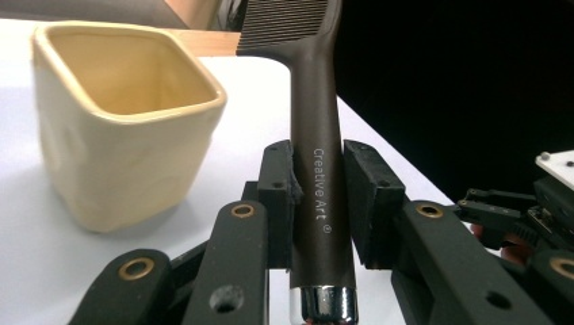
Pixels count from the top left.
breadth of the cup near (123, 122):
112 mm.
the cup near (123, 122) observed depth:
133 mm.
